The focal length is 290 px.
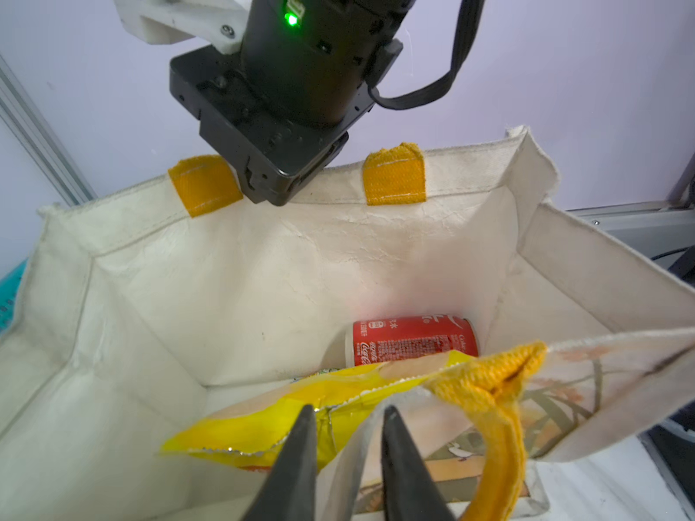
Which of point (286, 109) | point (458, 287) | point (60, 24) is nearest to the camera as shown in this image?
point (286, 109)

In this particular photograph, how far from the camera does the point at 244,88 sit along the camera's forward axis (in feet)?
0.43

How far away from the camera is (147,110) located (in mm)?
438

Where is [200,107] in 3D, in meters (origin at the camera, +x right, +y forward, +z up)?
(-0.061, 0.123, 0.060)

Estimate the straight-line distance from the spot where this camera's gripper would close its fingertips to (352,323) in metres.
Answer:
0.17

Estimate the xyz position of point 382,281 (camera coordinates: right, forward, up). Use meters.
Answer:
(0.029, 0.242, -0.016)

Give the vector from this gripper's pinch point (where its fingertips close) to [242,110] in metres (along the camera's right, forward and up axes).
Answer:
(-0.046, 0.031, 0.110)

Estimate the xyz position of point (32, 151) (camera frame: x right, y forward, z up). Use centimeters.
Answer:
(-48.0, 45.2, 15.6)

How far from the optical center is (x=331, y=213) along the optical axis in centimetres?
20.3

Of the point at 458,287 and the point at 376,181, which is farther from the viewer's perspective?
the point at 458,287

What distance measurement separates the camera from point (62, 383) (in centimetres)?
15.5

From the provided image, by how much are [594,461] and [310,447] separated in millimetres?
298

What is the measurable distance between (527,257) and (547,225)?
0.081 feet

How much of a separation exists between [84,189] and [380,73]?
1.972ft

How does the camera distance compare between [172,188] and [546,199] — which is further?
[172,188]

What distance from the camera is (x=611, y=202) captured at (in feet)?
1.65

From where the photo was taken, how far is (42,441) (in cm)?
14.4

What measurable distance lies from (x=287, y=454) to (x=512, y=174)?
0.602 feet

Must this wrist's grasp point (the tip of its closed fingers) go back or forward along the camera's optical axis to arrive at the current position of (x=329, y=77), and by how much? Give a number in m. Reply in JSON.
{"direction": "forward", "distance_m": 0.022}

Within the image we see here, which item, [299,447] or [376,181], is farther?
[376,181]

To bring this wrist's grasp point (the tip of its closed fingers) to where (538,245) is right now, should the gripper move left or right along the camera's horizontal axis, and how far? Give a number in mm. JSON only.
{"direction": "right", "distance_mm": 107}

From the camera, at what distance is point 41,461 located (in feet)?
0.47

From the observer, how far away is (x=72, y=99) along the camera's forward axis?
0.43m

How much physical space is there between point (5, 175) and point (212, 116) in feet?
1.73

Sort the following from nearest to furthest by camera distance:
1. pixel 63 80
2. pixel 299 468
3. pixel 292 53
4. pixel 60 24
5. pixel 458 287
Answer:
pixel 299 468 → pixel 292 53 → pixel 458 287 → pixel 60 24 → pixel 63 80

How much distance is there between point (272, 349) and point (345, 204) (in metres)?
0.16

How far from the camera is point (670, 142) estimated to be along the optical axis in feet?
1.45
